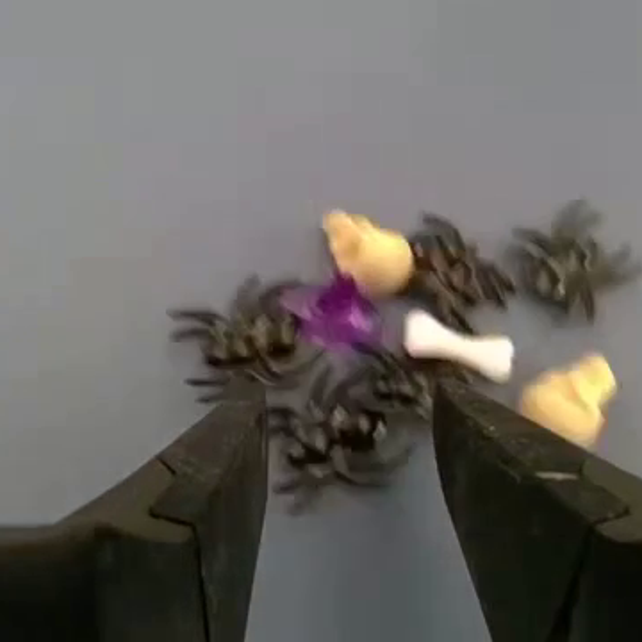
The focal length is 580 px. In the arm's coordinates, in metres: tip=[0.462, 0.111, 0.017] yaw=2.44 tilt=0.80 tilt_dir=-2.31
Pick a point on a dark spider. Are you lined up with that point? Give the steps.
Dark spider: at (330, 434)
Where the gripper would land if lowered straight down: (343, 434)
Offset right in the image ≈ -0.002 m
Offset up in the image ≈ -0.001 m
Image right, in the arm's axes = (cos(yaw), sin(yaw)) = (cos(2.44), sin(2.44)) = (-0.764, 0.645)
Image up, in the arm's axes = (-sin(yaw), cos(yaw)) = (-0.645, -0.764)
Move = offset right × image right + offset up × image up = -0.002 × (-0.764, 0.645) + (-0.001) × (-0.645, -0.764) = (0.002, -0.001) m
New position = tip + move = (0.462, 0.111) + (0.002, -0.001) = (0.464, 0.110) m
Distance to move = √(0.002² + (-0.001)²) = 0.002 m
Lined up (within 0.02 m)? 0.002 < 0.02, so yes
